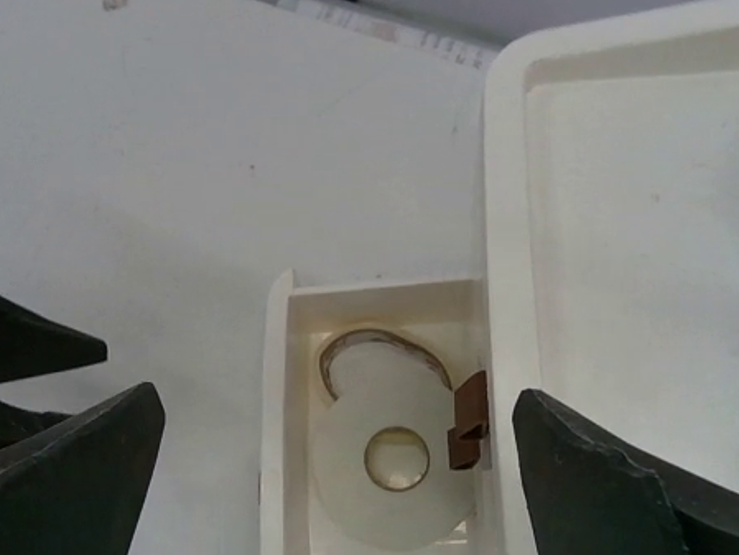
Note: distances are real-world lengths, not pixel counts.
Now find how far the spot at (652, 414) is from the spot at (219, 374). Roughly 13.6 inches
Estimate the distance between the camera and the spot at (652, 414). Roughly 8.0 inches
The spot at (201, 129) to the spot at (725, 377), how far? Roughly 19.3 inches
